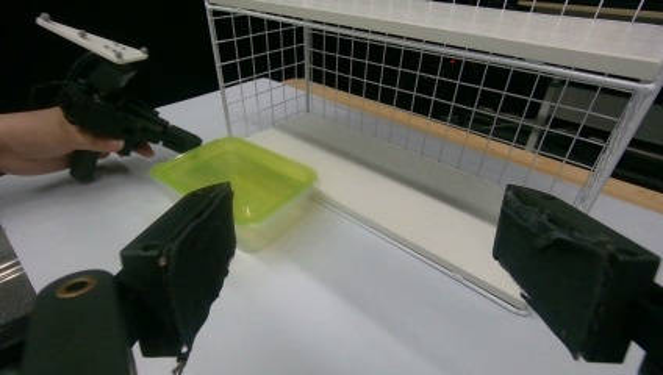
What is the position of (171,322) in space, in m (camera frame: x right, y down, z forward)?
(-0.031, 0.027, 0.066)

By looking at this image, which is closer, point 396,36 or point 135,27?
point 396,36

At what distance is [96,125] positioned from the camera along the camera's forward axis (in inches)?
13.70

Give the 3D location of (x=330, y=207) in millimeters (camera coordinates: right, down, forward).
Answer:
(0, 22, 382)

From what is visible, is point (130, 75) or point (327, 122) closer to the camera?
point (130, 75)

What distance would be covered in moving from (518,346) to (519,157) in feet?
1.042

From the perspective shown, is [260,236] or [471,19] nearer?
[471,19]

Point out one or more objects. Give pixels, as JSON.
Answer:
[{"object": "container", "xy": [233, 183]}]

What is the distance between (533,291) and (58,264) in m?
0.377

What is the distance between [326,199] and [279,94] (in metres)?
0.360

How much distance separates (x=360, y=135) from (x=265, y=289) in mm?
284

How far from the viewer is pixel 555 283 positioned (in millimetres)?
72

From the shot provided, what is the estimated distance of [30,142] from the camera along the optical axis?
33.7cm

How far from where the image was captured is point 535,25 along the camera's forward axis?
0.259 m

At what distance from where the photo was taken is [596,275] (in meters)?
0.062

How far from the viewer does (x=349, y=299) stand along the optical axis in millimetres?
285

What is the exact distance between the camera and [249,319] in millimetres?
268

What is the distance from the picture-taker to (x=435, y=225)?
1.119 feet
